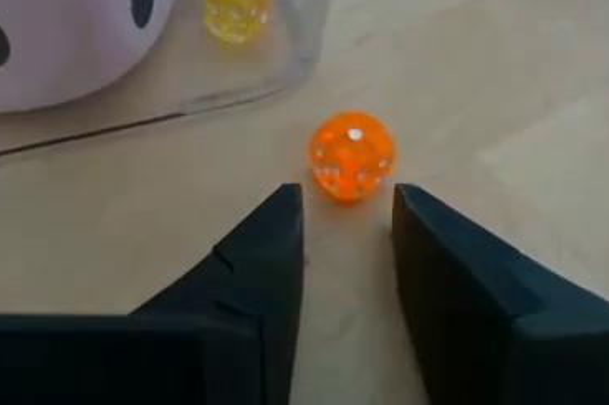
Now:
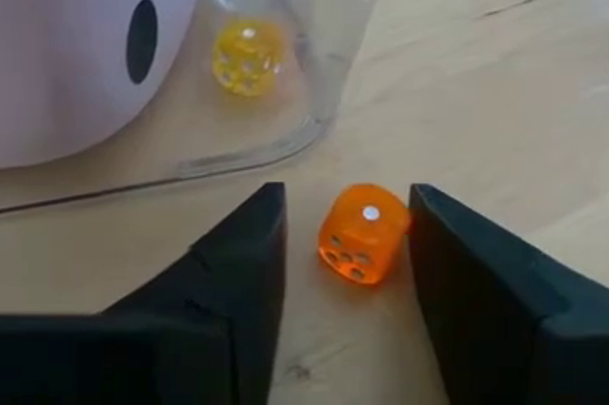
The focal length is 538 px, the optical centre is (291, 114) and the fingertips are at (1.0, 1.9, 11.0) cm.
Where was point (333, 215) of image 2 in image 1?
[320, 135]
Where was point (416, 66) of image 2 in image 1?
[386, 12]
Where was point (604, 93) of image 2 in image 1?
[556, 29]
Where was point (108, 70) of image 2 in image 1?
[116, 15]
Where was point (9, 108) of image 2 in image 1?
[34, 48]
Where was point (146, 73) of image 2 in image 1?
[148, 20]
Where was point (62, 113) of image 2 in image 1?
[79, 52]
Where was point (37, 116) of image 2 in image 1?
[57, 55]
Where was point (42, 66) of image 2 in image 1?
[61, 8]
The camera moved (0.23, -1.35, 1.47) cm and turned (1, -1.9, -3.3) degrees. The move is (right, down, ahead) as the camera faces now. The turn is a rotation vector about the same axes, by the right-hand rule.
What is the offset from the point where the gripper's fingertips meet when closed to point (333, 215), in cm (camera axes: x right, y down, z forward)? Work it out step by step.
Same point in image 1: (320, 135)
Lens distortion: small
Without the rotation = (320, 135) rotated by (-1, 1.9, 3.3) degrees = (336, 147)
Disparity in y = 147 - 215 = -68 px
Pixels from centre = 147 - 114 = 33 px
Depth = (focal length · move down - pixels from centre · move ahead) / disparity = (538 · (-1.35) - 33 · 1.47) / (-68) = (-726.3 - 48.51) / (-68) = -774.81 / (-68) = 11.4 cm
Right of the camera = (x - centre x) · depth / focal length = (333 - 291) · 11.4 / 538 = 0.9 cm
Down from the camera = (y - centre y) · depth / focal length = (215 - 114) · 11.4 / 538 = 2.1 cm
From the fingertips = (right, down, depth) - fingertips = (0.9, 2.1, 11.4) - (1.0, 1.9, 11.0) = (-0.1, 0.2, 0.4) cm
Between the fingers? yes
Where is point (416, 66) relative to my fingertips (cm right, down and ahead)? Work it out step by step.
Same point in image 1: (386, 12)
Lens distortion: small
Without the rotation = (386, 12) rotated by (-1, 1.9, 3.3) degrees = (410, 27)
Disparity in y = 27 - 66 = -39 px
Pixels from centre = 27 - 114 = -87 px
Depth = (focal length · move down - pixels from centre · move ahead) / disparity = (538 · (-1.35) - (-87) · 1.47) / (-39) = (-726.3 - (-127.89)) / (-39) = -598.41 / (-39) = 15.3 cm
Right of the camera = (x - centre x) · depth / focal length = (416 - 291) · 15.3 / 538 = 3.6 cm
Down from the camera = (y - centre y) · depth / focal length = (66 - 114) · 15.3 / 538 = -1.4 cm
From the fingertips = (right, down, depth) - fingertips = (3.6, -1.4, 15.3) - (1.0, 1.9, 11.0) = (2.6, -3.3, 4.3) cm
Between the fingers? no
